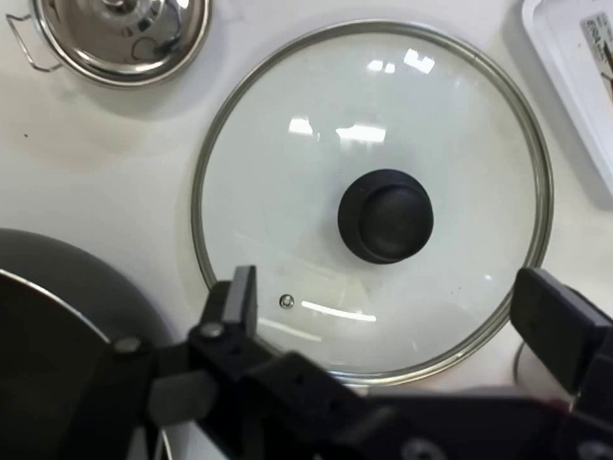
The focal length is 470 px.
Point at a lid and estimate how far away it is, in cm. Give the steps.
Pixel: (281, 204)
Opposite edges: (283, 348), (465, 44)
Size in the image = √((465 − 283)² + (348 − 44)²) = 354 px
True size ≈ 24.9 cm
Distance = focal length × true size / size in the image = 470 × 24.9 / 354 = 33.1 cm
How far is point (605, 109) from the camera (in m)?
0.321
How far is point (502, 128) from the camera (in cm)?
33.1
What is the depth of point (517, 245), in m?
0.345
